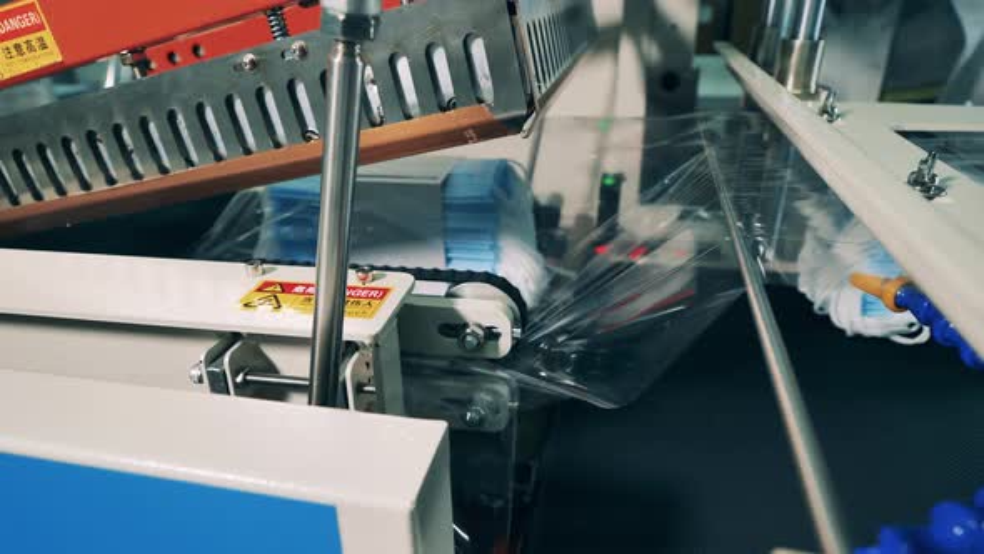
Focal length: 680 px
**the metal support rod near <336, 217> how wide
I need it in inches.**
0.7 in

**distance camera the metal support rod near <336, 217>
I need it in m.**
0.413 m

